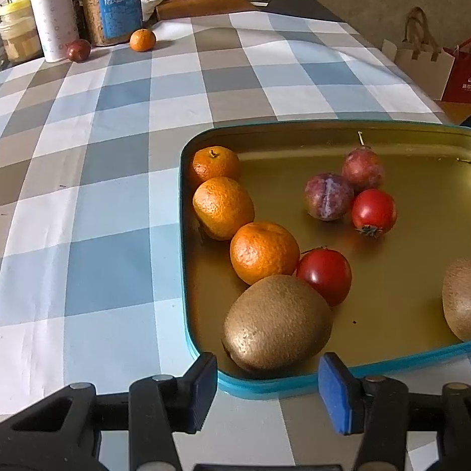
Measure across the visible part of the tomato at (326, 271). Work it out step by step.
Physical size ~ 3.6 cm
Endpoints: (304, 252), (349, 291)
Apparent size = sqrt((349 - 304)**2 + (291 - 252)**2) = 60 px
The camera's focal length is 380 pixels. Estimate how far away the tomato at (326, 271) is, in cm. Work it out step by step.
Distance = focal length * physical size / apparent size = 380 * 3.6 / 60 = 22.8 cm
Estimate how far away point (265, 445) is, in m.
0.190
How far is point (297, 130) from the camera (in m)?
0.303
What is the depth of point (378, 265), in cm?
26.3
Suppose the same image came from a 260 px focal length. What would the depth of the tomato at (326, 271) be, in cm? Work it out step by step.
Distance = focal length * physical size / apparent size = 260 * 3.6 / 60 = 15.6 cm
